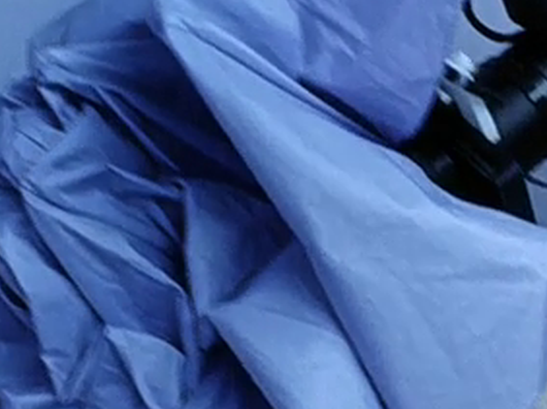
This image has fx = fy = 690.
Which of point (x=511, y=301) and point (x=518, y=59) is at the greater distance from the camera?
point (x=518, y=59)
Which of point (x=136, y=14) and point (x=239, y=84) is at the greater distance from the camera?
point (x=136, y=14)
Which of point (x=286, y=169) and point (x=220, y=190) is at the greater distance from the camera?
point (x=220, y=190)
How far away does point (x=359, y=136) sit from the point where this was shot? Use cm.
20.4 cm
